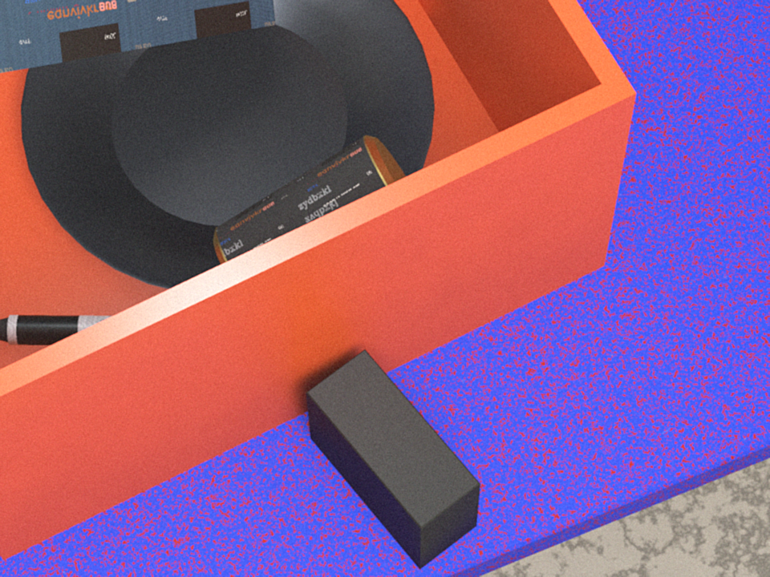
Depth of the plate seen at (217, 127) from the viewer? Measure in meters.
1.51 m
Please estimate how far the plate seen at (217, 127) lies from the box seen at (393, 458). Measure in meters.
0.28 m
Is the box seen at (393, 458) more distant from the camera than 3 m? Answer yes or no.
No
